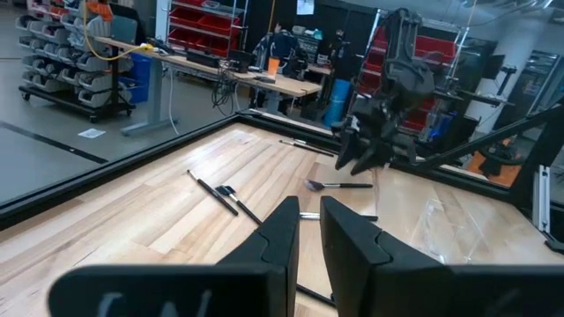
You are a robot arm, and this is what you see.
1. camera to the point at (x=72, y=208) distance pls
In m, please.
approx. 0.344m
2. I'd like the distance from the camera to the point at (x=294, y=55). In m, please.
approx. 2.580m
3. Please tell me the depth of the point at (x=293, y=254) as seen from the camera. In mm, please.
approx. 73mm
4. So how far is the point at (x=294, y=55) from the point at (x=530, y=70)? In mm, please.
approx. 3231mm
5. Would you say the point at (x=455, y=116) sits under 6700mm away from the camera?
yep
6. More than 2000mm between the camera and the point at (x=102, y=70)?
yep
